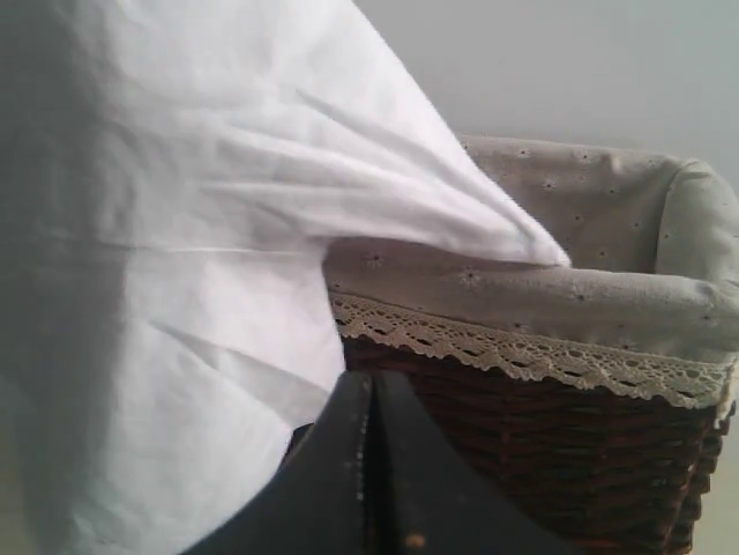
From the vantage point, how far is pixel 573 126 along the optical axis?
44.4cm

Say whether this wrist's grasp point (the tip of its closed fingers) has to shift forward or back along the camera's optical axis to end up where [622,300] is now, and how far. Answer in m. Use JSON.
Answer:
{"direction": "forward", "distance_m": 0.119}

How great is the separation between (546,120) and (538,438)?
0.860 feet

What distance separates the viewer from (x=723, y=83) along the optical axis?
405mm

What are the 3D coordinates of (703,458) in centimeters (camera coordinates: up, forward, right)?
(-9.6, 27.1, 15.9)

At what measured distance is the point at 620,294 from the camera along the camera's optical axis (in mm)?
239

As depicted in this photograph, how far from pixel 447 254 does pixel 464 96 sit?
0.785 ft

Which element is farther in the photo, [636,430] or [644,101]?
[644,101]

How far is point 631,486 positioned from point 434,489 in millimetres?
251

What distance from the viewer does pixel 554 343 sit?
0.846 ft

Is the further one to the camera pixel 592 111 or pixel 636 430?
pixel 592 111

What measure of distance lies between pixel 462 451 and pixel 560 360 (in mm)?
79

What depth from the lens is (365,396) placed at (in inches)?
4.03

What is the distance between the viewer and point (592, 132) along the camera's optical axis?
1.448 feet

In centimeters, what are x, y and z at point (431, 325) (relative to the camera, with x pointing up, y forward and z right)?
(-3.5, 27.7, 3.2)

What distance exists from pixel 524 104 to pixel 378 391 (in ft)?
1.281

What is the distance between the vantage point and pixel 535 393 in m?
0.273

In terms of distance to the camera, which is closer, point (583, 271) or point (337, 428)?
point (337, 428)

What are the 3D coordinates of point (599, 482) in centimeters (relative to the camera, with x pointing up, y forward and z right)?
(-11.2, 28.1, 11.4)

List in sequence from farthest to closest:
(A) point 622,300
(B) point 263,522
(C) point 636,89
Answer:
(C) point 636,89
(A) point 622,300
(B) point 263,522

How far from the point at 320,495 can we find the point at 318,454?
0.011 meters

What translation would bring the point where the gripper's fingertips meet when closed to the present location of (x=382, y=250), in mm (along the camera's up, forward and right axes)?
(35, 148, 6)

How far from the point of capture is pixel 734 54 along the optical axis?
0.397 meters

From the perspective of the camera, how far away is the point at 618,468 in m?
0.277

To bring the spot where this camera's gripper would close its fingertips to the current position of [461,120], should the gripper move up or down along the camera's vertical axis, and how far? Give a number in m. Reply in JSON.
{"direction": "up", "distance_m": 0.142}

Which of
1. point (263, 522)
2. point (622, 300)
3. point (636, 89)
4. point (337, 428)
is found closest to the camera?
point (263, 522)

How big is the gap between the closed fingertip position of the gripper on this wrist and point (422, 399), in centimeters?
18.6
